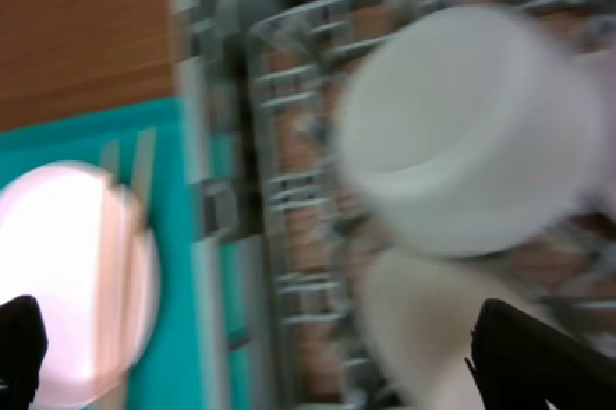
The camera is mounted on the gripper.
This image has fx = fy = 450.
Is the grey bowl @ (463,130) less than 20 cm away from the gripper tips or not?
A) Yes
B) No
A
